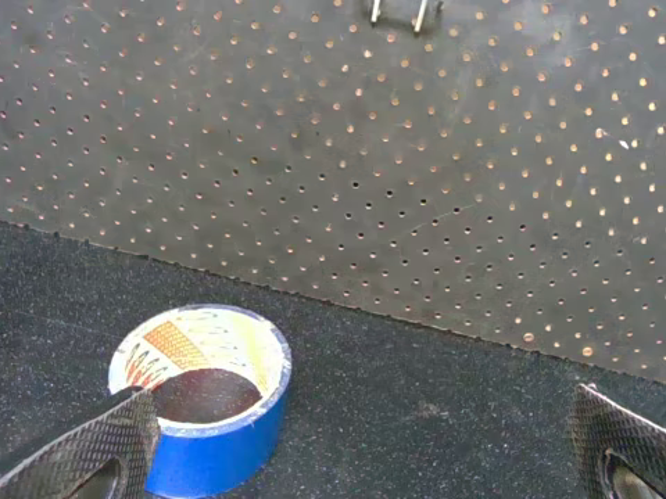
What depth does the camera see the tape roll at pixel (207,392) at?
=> 282 mm
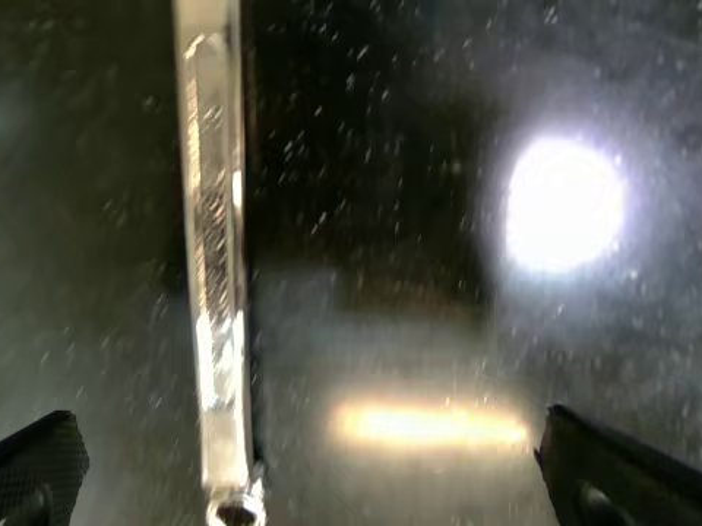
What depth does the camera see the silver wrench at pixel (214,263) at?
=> 108 mm
